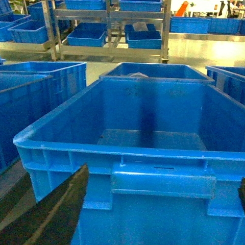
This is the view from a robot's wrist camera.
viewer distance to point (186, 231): 9 inches
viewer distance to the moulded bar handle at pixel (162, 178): 8 inches
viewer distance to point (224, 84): 30 inches
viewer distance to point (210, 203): 8 inches
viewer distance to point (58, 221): 3 inches
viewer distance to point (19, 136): 9 inches
